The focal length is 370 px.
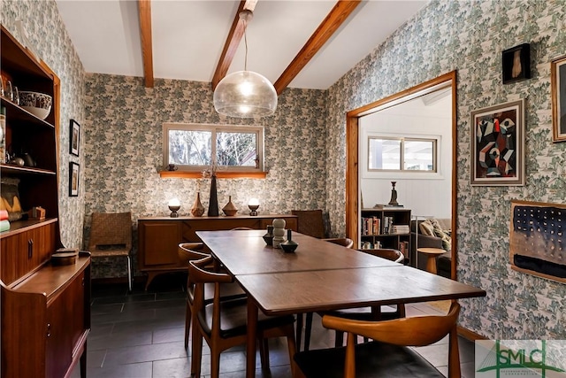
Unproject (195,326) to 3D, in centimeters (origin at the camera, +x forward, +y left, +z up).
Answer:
(225, 53, -83)

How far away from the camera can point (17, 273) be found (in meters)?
1.70

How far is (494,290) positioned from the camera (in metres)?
2.81

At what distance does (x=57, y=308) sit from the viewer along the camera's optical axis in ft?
5.54

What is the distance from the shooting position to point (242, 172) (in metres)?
5.42

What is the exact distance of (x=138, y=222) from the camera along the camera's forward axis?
462 cm

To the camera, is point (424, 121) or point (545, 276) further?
point (424, 121)

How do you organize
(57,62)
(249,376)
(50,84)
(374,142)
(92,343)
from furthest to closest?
1. (374,142)
2. (57,62)
3. (92,343)
4. (50,84)
5. (249,376)

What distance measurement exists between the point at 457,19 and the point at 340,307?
2.93 m

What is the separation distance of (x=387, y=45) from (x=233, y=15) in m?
1.77

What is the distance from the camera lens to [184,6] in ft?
11.5

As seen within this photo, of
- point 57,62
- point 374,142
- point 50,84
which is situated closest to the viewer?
point 50,84

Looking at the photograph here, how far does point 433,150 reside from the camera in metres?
6.32

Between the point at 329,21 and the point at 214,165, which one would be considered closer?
the point at 329,21

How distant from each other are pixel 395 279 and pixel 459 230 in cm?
176

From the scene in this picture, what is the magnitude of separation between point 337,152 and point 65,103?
342 centimetres

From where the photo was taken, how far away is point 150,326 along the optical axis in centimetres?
327

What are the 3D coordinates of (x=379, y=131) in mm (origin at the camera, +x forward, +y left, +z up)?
(5984, -1554, 923)

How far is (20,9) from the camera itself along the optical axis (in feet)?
8.20

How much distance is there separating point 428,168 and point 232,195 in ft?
11.0

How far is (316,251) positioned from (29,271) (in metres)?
1.58

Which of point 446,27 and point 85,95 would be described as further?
point 85,95

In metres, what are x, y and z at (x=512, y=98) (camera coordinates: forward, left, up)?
(2.69, -1.66, 0.65)
